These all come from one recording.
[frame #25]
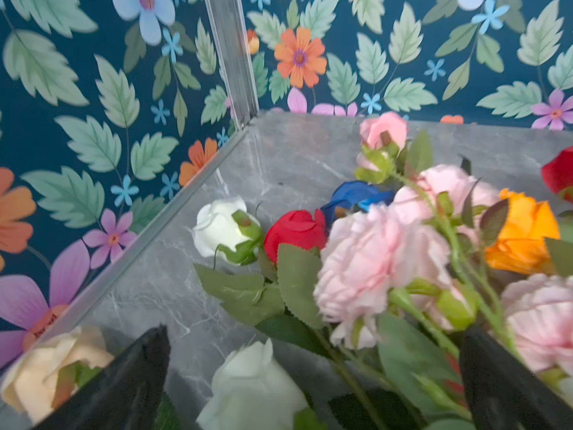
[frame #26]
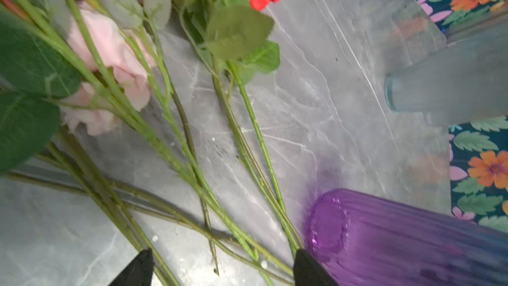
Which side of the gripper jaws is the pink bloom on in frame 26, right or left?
left
